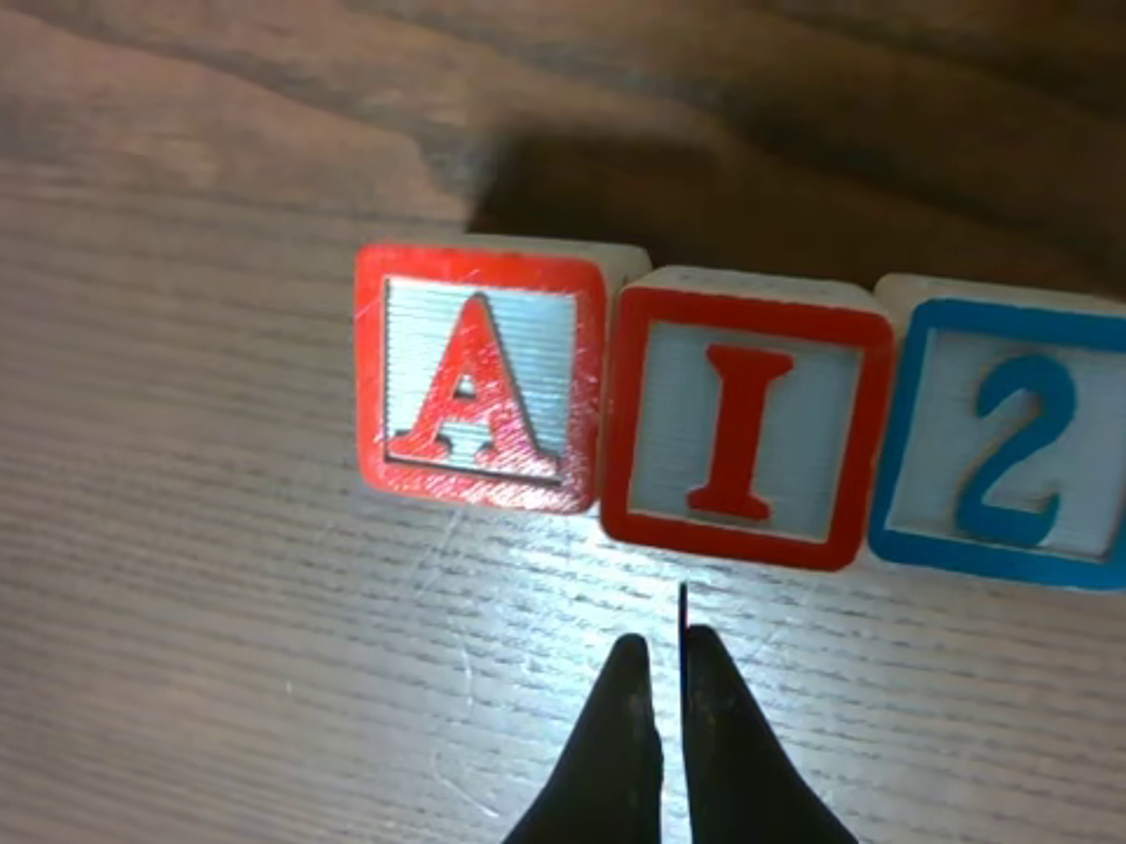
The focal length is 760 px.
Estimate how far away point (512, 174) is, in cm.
11.0
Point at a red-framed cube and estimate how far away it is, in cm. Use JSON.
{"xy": [754, 355], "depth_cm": 8.1}
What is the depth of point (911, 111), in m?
0.10
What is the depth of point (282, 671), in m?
0.14
